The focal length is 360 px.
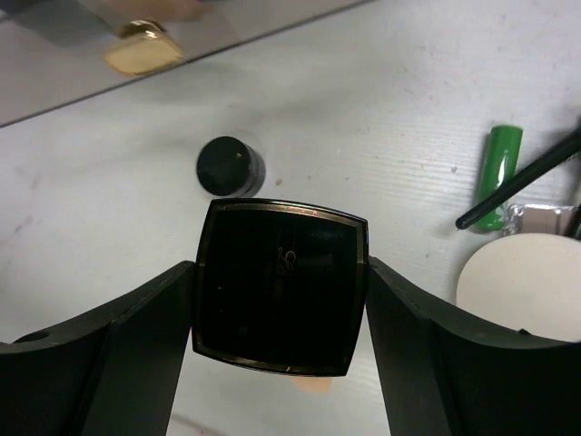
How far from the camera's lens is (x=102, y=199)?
0.330m

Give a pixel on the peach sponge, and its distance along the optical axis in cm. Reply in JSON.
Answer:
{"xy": [313, 384], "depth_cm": 26.8}

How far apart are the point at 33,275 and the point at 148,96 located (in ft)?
0.680

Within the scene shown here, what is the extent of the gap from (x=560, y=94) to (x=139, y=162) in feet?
1.085

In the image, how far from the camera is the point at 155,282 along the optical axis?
0.376ft

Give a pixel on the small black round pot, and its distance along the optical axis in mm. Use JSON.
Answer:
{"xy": [229, 165], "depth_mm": 264}

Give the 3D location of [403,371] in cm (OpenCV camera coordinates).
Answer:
(3.0, 4.0, 9.6)

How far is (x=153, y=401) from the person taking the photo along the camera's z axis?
10.3 centimetres

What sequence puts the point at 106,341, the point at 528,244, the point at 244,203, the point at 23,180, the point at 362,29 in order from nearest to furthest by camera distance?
the point at 106,341, the point at 244,203, the point at 528,244, the point at 362,29, the point at 23,180

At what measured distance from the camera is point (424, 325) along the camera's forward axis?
8.0 cm

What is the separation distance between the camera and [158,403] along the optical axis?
0.347 ft

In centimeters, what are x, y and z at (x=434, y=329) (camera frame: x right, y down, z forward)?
(3.0, 2.3, 7.6)

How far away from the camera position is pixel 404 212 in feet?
0.854

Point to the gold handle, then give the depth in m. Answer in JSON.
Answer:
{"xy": [143, 50], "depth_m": 0.180}

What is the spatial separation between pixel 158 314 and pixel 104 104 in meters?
0.301

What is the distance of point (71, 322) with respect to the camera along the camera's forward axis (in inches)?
3.38

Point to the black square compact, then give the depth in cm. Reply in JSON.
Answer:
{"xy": [280, 286], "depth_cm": 12.9}

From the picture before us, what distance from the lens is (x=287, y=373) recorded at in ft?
0.415

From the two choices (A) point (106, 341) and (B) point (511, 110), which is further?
(B) point (511, 110)

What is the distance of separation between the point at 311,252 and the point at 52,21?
353 millimetres

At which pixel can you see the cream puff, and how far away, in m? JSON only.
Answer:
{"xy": [522, 273], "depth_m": 0.234}

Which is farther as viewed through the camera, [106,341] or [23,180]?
[23,180]
